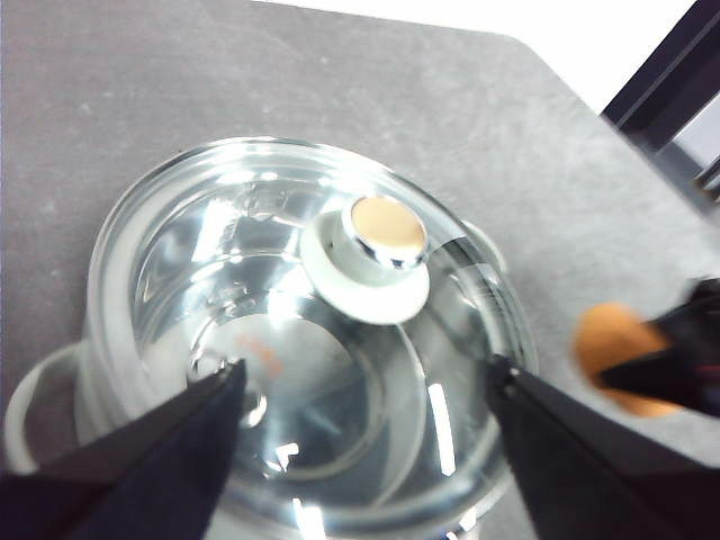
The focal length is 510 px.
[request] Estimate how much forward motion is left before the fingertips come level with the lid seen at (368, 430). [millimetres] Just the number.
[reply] 186
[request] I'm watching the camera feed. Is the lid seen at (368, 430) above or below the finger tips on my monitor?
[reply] below
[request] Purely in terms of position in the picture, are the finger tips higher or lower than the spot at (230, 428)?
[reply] higher
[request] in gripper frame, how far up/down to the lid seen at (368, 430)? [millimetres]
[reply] 162 down
